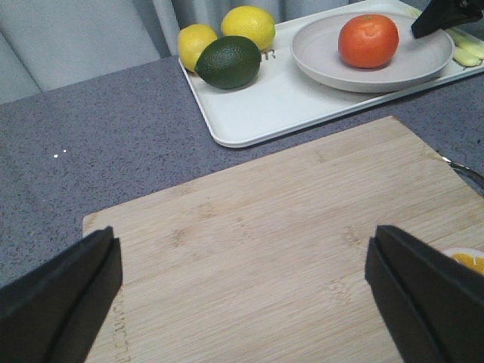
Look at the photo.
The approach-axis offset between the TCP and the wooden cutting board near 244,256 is 152 mm.
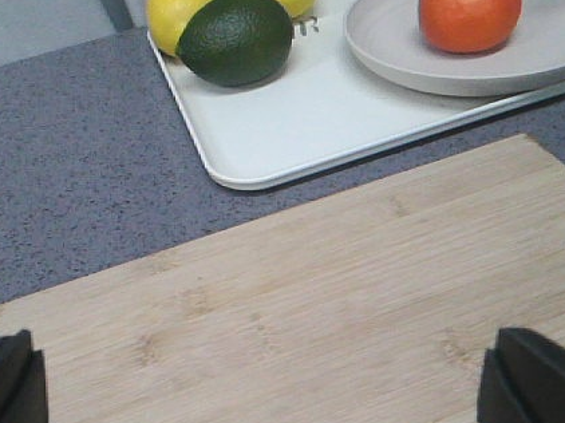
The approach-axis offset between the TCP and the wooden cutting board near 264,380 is 153 mm.
